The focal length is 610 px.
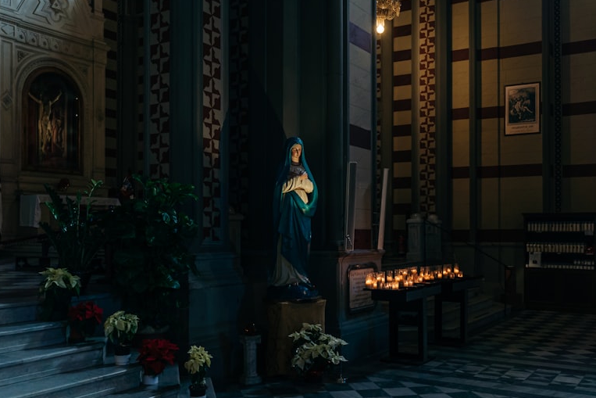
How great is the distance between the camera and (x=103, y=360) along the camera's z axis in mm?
5219

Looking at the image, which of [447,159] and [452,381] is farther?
[447,159]

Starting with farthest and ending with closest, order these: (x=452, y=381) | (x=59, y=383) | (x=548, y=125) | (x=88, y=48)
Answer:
(x=88, y=48)
(x=548, y=125)
(x=452, y=381)
(x=59, y=383)

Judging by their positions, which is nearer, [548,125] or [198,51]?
[198,51]

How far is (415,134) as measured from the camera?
1398cm

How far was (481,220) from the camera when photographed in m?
13.2

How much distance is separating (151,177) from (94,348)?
214 centimetres

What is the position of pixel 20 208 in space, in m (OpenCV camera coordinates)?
(-5.73, 0.20, 12.62)

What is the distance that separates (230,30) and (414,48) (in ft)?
24.1

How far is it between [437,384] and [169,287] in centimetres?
301

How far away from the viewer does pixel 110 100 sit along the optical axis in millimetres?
15956

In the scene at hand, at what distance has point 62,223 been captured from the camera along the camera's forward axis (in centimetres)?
578

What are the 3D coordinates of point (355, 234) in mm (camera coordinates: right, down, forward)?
(756, 466, 8015)

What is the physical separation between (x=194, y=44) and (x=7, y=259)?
24.8 ft

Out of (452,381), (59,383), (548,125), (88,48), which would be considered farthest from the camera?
(88,48)

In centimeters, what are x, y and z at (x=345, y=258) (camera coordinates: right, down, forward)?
(60, 74, 755)

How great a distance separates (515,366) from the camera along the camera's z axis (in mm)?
7221

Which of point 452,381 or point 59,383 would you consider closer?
point 59,383

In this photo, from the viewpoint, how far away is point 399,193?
1435 centimetres

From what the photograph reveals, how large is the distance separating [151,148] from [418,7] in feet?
30.8

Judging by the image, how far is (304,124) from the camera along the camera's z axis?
773cm

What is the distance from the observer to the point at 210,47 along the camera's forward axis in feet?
22.8

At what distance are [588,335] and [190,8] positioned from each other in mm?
7466
